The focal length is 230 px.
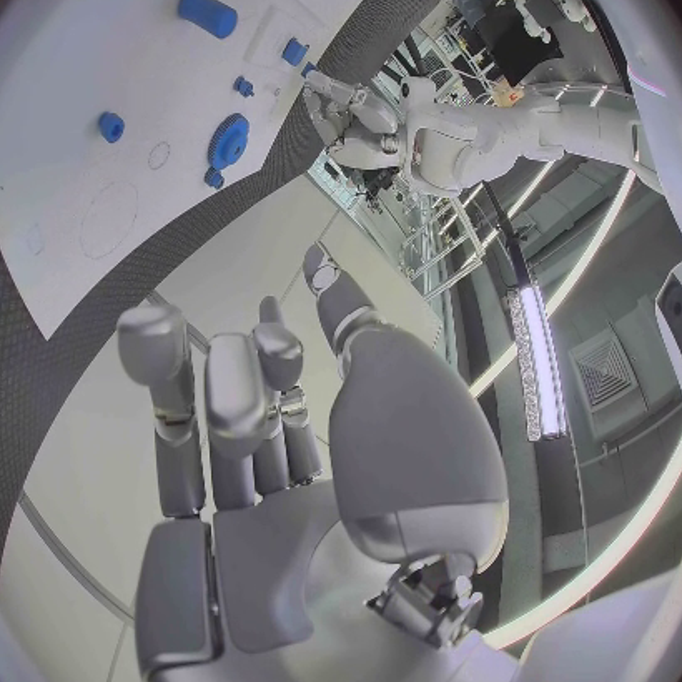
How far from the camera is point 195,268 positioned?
101.5 cm

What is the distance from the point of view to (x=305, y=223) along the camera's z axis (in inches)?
52.63

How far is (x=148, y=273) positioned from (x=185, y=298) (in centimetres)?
90.9

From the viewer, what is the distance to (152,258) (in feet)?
0.76

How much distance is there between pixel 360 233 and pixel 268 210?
0.60 metres

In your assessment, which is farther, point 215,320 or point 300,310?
point 300,310

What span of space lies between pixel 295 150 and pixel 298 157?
0.230 feet

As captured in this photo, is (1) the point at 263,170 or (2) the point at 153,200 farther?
(1) the point at 263,170

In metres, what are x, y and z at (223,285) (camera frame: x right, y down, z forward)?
(-0.644, -0.251, 1.128)

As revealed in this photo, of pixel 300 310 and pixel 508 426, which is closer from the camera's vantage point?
pixel 300 310

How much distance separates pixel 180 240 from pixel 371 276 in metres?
1.38

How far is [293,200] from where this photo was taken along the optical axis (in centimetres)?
127.6

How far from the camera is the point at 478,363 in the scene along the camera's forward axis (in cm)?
235.7

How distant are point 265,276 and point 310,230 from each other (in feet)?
1.22

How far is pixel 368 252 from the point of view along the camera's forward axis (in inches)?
59.49

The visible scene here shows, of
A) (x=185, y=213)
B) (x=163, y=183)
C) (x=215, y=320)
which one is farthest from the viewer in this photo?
(x=215, y=320)

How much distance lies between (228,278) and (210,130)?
1.08 meters

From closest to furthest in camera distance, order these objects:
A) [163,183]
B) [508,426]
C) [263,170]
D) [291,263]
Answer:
[163,183]
[263,170]
[291,263]
[508,426]

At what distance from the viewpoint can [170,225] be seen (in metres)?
0.23

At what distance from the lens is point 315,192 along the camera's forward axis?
1317 millimetres

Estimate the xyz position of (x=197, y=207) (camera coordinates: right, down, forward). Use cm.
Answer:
(-20.8, -16.0, 26.8)

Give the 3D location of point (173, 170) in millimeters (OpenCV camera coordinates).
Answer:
(-170, -145, 169)

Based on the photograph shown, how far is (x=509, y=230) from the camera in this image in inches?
24.37
